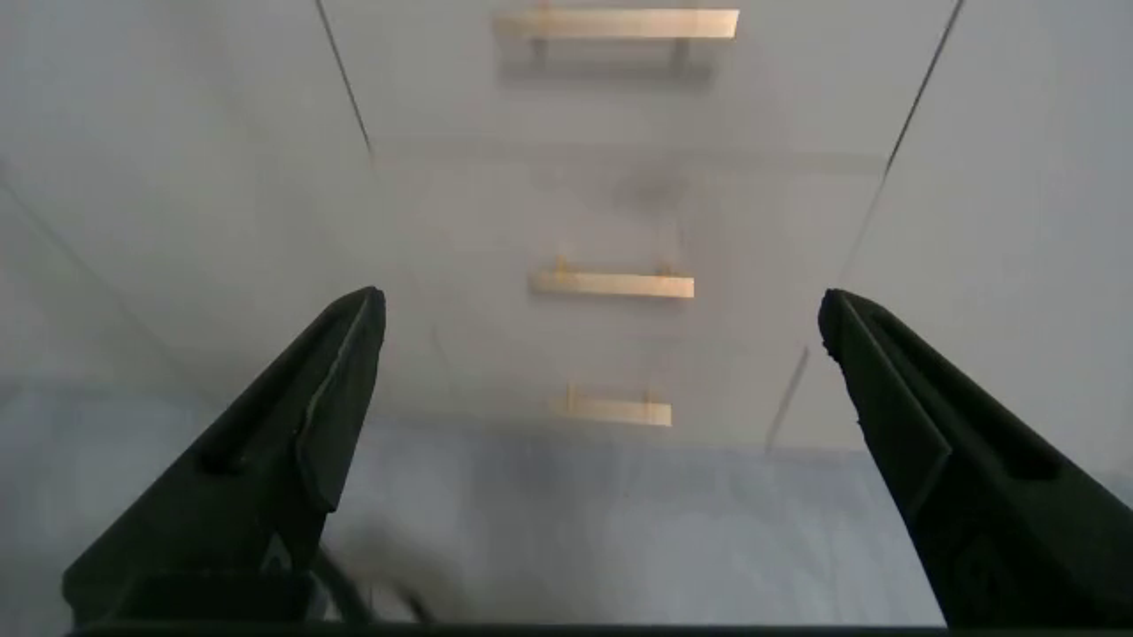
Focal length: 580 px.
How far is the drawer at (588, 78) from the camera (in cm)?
39.6
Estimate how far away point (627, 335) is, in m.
0.64
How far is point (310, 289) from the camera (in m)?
0.64
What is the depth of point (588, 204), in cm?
49.4
